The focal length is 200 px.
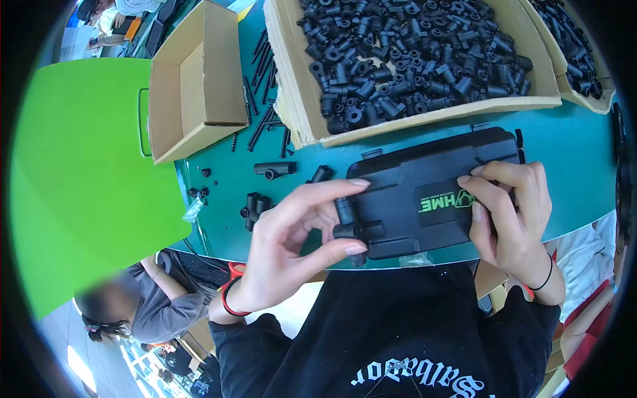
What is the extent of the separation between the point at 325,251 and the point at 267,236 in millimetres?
45

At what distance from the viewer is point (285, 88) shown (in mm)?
148

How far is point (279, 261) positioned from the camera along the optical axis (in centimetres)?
14.8

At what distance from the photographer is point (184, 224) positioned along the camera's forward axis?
321 mm

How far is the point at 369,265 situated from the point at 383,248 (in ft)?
0.18

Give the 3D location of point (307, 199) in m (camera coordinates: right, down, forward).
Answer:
(-0.010, 0.004, 0.139)

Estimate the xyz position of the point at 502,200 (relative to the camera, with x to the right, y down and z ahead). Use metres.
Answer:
(0.113, 0.004, 0.090)

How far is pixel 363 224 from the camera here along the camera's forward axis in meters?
0.18

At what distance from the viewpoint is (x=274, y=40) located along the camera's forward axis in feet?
0.46

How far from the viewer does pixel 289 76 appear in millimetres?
145

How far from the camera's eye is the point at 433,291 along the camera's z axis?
0.25m

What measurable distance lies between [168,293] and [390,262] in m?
0.73

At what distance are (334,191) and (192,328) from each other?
2.546 feet

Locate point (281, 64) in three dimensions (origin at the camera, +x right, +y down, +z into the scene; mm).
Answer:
(-35, -110, 145)

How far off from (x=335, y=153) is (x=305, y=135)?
59mm

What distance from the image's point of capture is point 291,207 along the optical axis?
13.9 cm

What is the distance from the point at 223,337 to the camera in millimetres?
240
